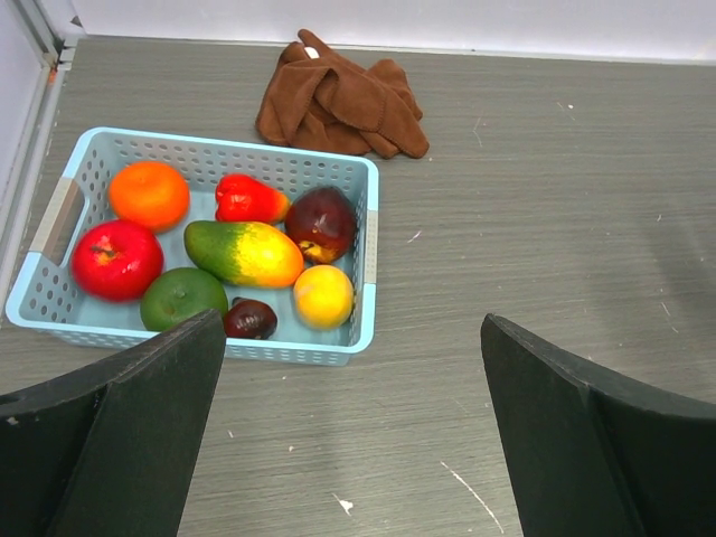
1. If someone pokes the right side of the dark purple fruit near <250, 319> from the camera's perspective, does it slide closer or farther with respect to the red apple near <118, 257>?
Closer
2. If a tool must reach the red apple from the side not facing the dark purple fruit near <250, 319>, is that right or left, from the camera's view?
Left
